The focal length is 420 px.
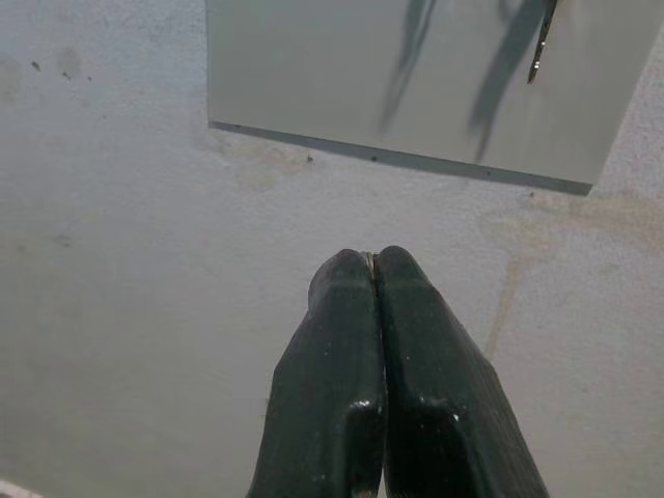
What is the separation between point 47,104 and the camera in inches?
15.19

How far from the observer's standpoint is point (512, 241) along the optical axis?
31.0 centimetres

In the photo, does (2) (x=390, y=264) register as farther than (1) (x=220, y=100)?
No

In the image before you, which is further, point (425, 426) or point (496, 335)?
point (496, 335)

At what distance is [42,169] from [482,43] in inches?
16.48

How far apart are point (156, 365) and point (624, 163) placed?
0.49 meters

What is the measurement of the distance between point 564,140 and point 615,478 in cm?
30.5

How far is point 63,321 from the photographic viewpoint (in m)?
0.50

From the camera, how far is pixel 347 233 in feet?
1.14

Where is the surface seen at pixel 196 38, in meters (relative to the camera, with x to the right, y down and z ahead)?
(-0.103, -0.156, 0.320)

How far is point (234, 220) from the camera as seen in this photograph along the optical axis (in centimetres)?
37.5

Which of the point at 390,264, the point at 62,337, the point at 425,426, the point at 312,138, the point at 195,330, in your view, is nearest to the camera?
the point at 425,426

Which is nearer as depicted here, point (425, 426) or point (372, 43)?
point (425, 426)

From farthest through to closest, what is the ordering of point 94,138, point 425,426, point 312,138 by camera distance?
point 94,138
point 312,138
point 425,426

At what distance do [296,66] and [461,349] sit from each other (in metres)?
0.28

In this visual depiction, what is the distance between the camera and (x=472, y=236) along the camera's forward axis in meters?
0.32

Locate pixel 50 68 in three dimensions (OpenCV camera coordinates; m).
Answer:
(-0.248, -0.154, 0.370)

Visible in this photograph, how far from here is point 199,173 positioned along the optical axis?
367mm

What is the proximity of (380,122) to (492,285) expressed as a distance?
0.15 m

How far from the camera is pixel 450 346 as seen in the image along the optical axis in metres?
0.06

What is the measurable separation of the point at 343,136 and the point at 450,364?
0.891 feet

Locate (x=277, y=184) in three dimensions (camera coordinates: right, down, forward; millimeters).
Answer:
(-44, -49, 348)

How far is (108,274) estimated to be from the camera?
1.478 ft
